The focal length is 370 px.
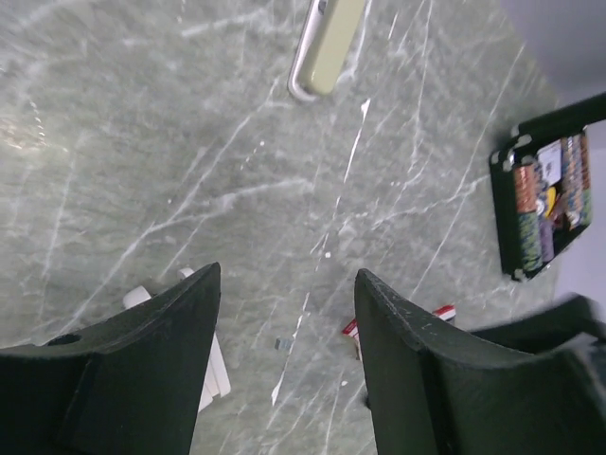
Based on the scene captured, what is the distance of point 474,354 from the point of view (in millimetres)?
65

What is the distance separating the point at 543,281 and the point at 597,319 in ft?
1.96

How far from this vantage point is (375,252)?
0.41 m

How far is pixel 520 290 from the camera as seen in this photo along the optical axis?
0.64 metres

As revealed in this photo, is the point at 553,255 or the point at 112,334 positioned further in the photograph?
the point at 553,255

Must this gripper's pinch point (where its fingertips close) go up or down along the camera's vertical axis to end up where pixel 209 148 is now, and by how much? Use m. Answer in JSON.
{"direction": "up", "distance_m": 0.083}

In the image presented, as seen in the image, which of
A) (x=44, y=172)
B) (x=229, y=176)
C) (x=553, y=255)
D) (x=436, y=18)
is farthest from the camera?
(x=553, y=255)

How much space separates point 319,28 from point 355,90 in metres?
0.08

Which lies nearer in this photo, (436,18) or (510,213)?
(436,18)

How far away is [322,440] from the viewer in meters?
0.38

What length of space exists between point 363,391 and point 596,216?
669 mm

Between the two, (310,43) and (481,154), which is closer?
(310,43)

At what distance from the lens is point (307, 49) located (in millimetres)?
333

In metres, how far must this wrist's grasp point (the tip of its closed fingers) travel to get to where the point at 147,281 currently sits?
0.17

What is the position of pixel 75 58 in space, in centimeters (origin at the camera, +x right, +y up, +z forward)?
(-14.8, 11.2, 23.9)

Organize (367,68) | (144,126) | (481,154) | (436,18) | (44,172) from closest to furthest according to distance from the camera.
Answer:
1. (44,172)
2. (144,126)
3. (367,68)
4. (436,18)
5. (481,154)

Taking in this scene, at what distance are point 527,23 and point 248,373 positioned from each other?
64.2 centimetres

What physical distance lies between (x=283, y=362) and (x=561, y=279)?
0.68 meters

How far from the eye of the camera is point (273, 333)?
0.34 meters

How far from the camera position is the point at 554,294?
2.387 ft

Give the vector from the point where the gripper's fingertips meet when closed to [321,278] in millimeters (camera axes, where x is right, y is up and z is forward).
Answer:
(26, -30, 222)

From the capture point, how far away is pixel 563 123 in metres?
0.46

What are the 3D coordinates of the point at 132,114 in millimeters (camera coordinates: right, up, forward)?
(-120, 82, 261)

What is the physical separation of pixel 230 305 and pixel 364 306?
209 mm

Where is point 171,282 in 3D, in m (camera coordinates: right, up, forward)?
(-0.100, -0.040, 0.284)

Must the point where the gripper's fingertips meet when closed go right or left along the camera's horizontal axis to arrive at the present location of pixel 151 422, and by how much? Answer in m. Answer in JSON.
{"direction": "left", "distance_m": 0.028}

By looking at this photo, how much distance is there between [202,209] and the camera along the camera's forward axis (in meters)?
0.29
